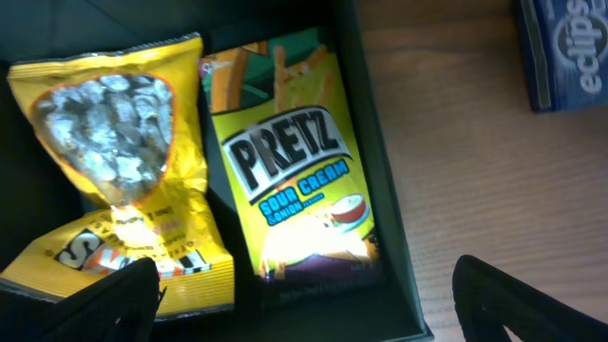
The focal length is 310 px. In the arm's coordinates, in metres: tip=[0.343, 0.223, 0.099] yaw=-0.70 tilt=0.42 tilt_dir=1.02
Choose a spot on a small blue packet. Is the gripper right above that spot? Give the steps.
Small blue packet: pixel (562, 24)
Where the gripper would land: (310, 233)
Error right in the picture ≈ 0.138 m
Error up in the picture ≈ 0.115 m
Picture right, in the arm's axes = (cos(yaw), sin(yaw)) = (cos(-0.70), sin(-0.70)) = (0.765, -0.644)
Picture up, in the arm's axes = (-sin(yaw), cos(yaw)) = (0.644, 0.765)
Move = error right × picture right + error up × picture up = 0.138 × (0.765, -0.644) + 0.115 × (0.644, 0.765) = (0.180, -0.001) m
Goal = tip + move = (0.343, 0.223) + (0.180, -0.001) = (0.523, 0.222) m
Distance to move = √(0.180² + (-0.001)²) = 0.180 m
Lined up (within 0.02 m)? 0.180 ≥ 0.02, so no
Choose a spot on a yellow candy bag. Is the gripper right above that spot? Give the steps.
Yellow candy bag: pixel (108, 103)
Where the gripper would land: (310, 233)
Error right in the picture ≈ -0.113 m
Error up in the picture ≈ 0.071 m
Picture right, in the arm's axes = (cos(yaw), sin(yaw)) = (cos(-0.70), sin(-0.70)) = (0.765, -0.644)
Picture up, in the arm's axes = (-sin(yaw), cos(yaw)) = (0.644, 0.765)
Move = error right × picture right + error up × picture up = -0.113 × (0.765, -0.644) + 0.071 × (0.644, 0.765) = (-0.041, 0.127) m
Goal = tip + move = (0.343, 0.223) + (-0.041, 0.127) = (0.302, 0.350) m
Distance to move = √((-0.041)² + 0.127²) = 0.133 m
Lined up (within 0.02 m)? 0.133 ≥ 0.02, so no
